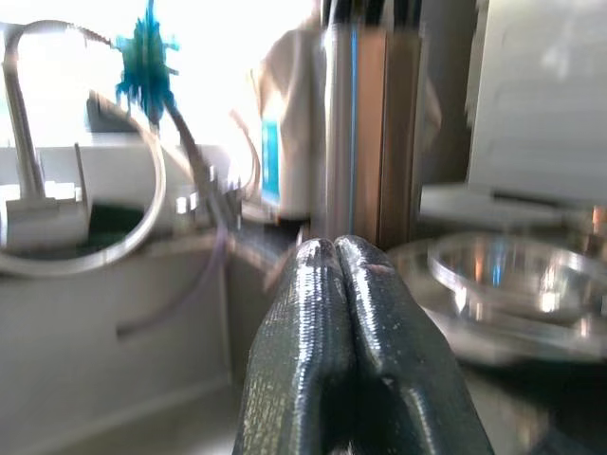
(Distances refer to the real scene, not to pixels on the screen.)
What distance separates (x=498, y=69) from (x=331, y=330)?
66.8 centimetres

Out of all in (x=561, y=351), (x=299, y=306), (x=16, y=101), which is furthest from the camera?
(x=16, y=101)

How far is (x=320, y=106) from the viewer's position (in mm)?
424

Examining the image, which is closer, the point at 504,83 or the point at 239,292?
the point at 239,292

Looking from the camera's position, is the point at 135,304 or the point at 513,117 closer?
the point at 135,304

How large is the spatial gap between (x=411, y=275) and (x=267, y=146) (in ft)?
0.977

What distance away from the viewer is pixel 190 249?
49.8 cm

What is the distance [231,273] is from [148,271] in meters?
0.103

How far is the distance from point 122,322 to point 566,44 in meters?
0.693

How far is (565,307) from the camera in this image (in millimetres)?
239

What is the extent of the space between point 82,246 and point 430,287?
395 millimetres

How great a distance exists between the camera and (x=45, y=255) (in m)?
0.424

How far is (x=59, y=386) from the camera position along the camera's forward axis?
44.0 cm

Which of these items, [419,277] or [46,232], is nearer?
[419,277]

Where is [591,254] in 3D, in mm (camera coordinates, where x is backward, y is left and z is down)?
(-367, -275, 27)

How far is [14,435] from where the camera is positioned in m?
0.424

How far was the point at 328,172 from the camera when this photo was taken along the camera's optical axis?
41.0 cm

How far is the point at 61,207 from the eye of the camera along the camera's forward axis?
422mm

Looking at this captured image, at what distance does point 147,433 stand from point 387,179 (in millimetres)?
428

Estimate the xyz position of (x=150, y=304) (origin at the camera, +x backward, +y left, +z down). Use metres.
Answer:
(-0.481, 0.198, 0.099)

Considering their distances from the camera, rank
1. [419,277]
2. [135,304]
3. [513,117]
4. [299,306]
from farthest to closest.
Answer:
[513,117], [135,304], [419,277], [299,306]

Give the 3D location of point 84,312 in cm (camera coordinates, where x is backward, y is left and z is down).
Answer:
(-44.1, 25.8, 10.0)

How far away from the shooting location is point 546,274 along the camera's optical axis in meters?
0.295
